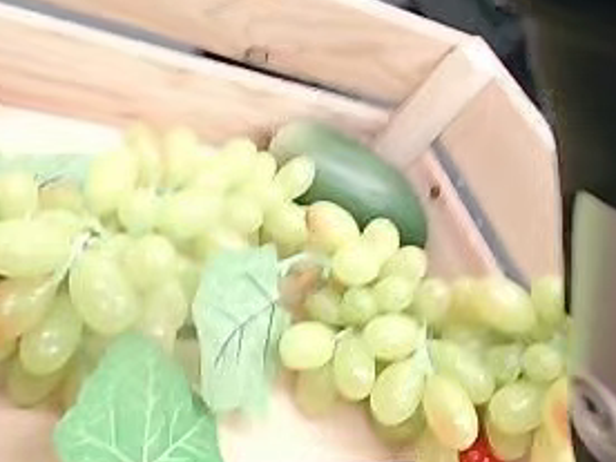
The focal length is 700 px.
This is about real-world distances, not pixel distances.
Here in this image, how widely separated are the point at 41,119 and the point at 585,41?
346mm

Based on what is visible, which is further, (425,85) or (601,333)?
(425,85)

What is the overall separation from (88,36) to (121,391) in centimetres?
18.3

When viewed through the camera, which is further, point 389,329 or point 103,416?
point 389,329

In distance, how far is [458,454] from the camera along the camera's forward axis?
35.5cm

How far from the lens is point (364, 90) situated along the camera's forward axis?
0.42 meters

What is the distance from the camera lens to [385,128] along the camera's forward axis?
0.45 m

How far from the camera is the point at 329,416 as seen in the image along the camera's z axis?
14.03 inches

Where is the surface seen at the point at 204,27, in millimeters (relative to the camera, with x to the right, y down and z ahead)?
(-54, -105, 351)

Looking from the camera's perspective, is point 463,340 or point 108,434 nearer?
point 108,434

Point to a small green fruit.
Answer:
[349, 175]

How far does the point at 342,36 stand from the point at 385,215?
4.15 inches

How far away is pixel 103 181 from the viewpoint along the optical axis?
0.29 m

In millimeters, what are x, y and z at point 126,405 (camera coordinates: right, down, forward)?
(-62, 59, 243)

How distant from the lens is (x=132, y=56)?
1.151 feet

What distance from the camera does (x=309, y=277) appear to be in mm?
361

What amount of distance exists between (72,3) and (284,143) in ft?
0.47

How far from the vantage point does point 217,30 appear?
1.165 ft
